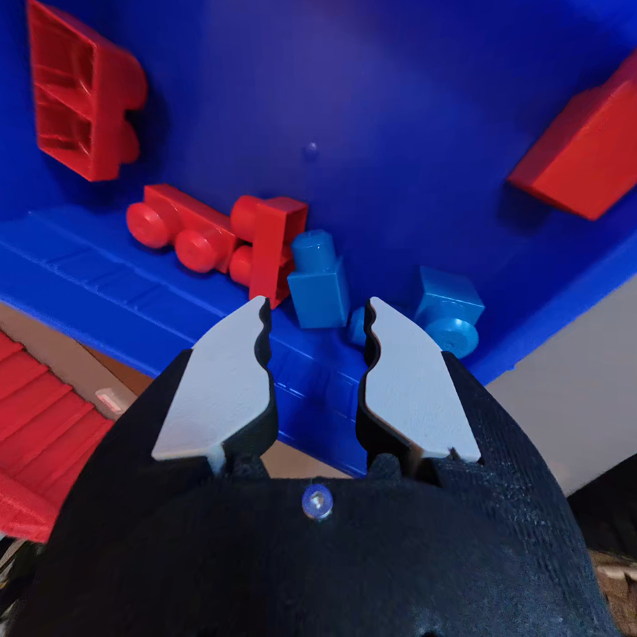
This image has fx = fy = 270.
- What's the distance from my viewpoint to the blue plastic bin at (379, 86)?
- 13.1 cm
- How far from the camera would you say point (225, 396) is?
- 7.5 cm
- What is the true 3D distance from the light-blue single-stud block at (317, 293) to the blue plastic bin at (379, 86)?
- 10.8 cm
- Which is at less depth: the light-blue single-stud block at (317, 293) or point (10, 549)?
- the light-blue single-stud block at (317, 293)
- Point (369, 159) — depth?
- 14.7 cm
